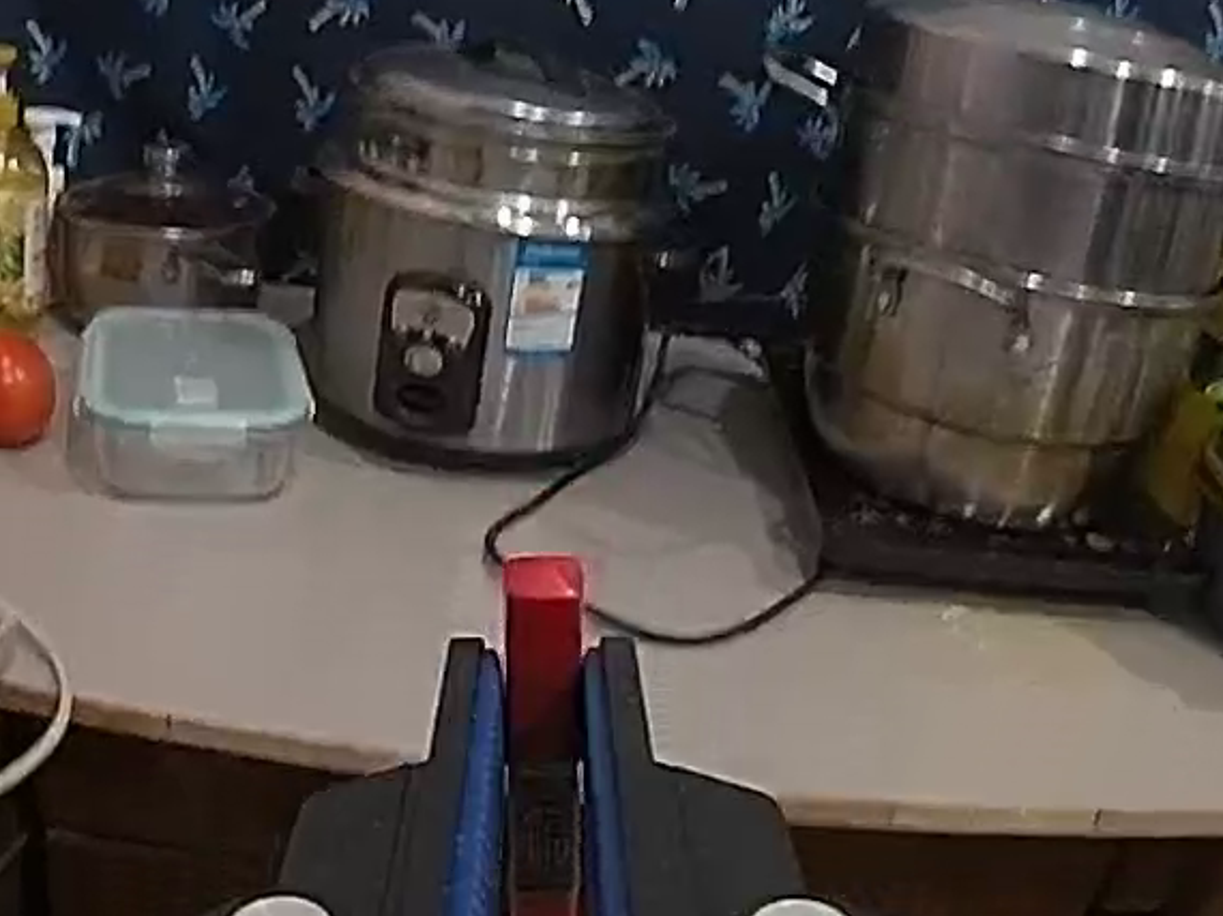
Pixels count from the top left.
For horizontal centring in the photo, must the tomato seen at (5, 385) travel left or right?
right
Which way should someone move the container seen at (185, 404) so it appears centred left-to-right in the photo, with the camera unchanged?
right
Is the container seen at (185, 404) wider than what fits between fingers that open to 10cm?
yes
